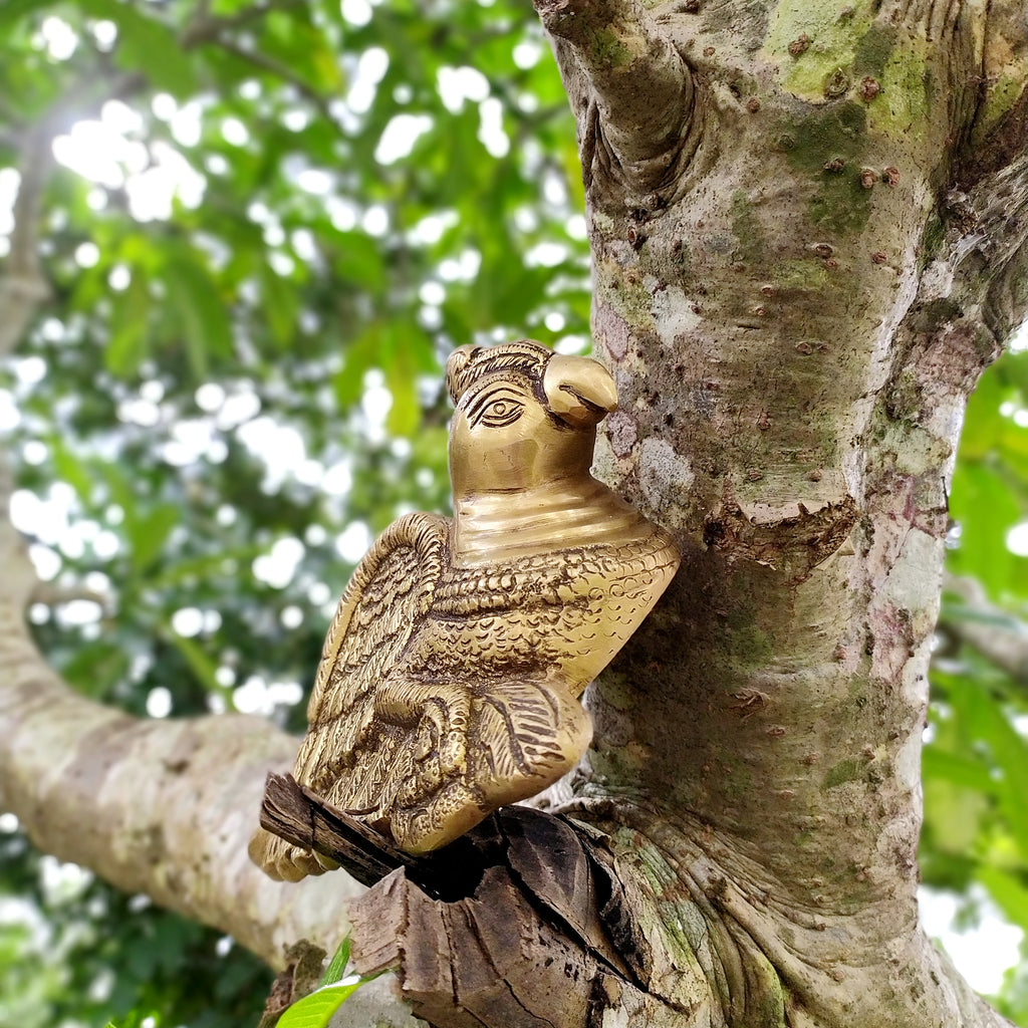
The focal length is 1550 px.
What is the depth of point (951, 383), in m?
0.42
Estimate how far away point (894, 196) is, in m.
0.38
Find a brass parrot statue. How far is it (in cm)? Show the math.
Pixel: (480, 615)
Edge pixels: (319, 870), (599, 365)
Size in the image = √((599 − 319)² + (870 − 365)²) = 577 px
True size ≈ 14.5 cm
Depth = focal length × true size ÷ size in the image = 1550 × 14.5 ÷ 577 = 39.0 cm
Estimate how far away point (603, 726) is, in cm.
43.1
